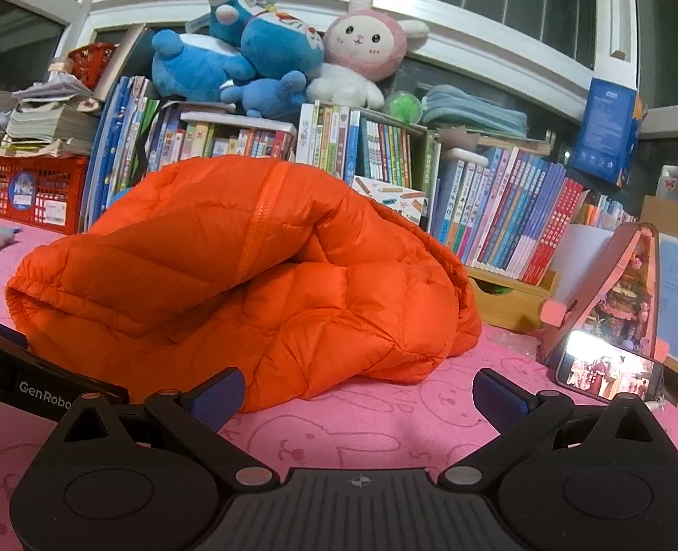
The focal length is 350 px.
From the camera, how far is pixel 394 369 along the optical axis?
264 mm

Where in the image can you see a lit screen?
[607,378]

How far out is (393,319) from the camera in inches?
9.19

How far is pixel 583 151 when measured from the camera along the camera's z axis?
508 millimetres

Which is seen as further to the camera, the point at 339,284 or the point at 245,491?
the point at 339,284

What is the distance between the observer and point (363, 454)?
0.672 feet

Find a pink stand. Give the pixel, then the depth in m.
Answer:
[610,293], 0.368 m

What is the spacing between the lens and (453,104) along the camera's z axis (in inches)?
21.86

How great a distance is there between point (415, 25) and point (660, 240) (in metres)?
0.61

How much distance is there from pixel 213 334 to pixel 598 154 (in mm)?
659

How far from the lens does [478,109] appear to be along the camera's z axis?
21.98 inches

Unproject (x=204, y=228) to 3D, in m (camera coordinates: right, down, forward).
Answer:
(-0.095, -0.034, 0.239)

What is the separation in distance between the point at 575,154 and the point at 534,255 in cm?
21.1

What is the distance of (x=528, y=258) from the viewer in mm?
563

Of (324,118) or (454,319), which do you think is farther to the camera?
(324,118)

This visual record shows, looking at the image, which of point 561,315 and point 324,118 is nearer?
point 561,315

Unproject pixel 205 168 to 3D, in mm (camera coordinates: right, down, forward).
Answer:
(-126, -101, 311)

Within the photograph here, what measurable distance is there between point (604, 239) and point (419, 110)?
0.39 meters

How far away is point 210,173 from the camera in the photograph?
29.4cm
